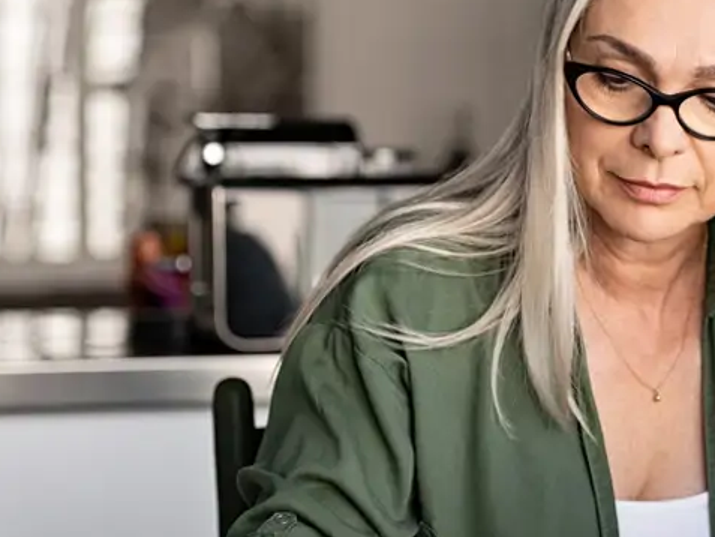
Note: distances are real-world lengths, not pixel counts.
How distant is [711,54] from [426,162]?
238 inches

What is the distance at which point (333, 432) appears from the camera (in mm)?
1610

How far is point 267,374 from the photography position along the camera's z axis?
2.68 metres

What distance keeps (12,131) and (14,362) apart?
5027 millimetres

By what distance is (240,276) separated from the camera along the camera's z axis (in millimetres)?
2811

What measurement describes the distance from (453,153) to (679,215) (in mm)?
5919

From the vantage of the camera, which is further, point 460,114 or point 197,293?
point 460,114

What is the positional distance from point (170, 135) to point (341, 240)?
4.67 metres

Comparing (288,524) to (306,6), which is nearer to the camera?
(288,524)

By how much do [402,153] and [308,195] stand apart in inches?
5.9

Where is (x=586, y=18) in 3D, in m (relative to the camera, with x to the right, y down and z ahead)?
(0.17, -0.19, 1.66)

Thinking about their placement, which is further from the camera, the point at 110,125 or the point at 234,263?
the point at 110,125

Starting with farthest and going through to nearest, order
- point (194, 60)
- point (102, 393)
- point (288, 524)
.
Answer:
1. point (194, 60)
2. point (102, 393)
3. point (288, 524)

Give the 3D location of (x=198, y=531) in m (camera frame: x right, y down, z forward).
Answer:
(-0.19, 0.31, 2.65)

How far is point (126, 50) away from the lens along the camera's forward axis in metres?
7.45

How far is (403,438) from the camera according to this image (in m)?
1.64

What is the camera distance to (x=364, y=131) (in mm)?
7690

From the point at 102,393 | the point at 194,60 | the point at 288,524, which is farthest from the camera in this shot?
the point at 194,60

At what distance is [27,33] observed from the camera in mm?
7489

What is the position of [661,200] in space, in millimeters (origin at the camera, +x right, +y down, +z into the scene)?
(228, -51, 1661)

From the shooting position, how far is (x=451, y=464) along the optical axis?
5.48ft

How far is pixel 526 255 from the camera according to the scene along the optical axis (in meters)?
1.69

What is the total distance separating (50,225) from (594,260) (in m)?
5.84
